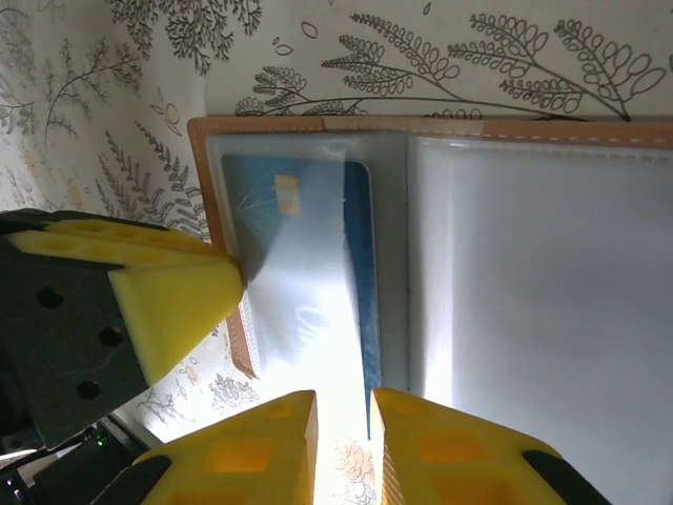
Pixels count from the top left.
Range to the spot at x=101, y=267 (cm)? ~10.8 centimeters
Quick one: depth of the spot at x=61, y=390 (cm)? ~11.2 centimeters
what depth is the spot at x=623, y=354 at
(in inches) ~3.2 inches
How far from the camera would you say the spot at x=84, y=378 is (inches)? ~4.4 inches
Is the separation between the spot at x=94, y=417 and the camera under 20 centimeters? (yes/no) Yes
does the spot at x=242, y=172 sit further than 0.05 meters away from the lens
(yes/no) Yes
